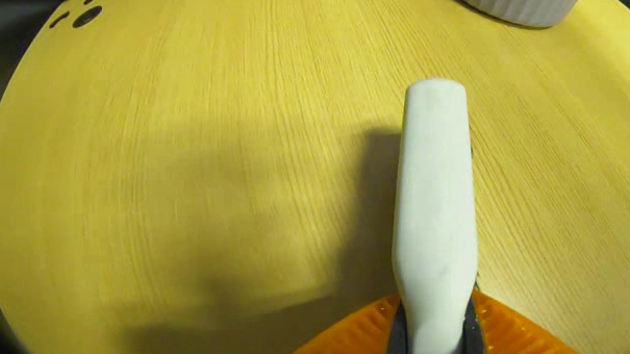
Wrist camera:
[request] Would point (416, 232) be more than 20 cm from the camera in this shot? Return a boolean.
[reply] False
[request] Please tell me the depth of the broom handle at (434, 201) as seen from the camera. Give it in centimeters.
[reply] 12.5 cm
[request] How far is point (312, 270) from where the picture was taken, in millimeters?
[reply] 186 mm
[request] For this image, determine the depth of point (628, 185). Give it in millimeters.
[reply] 183 mm
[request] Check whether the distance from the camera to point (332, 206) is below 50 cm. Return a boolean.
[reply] True
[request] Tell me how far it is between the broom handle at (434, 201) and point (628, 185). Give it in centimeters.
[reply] 21.1 cm
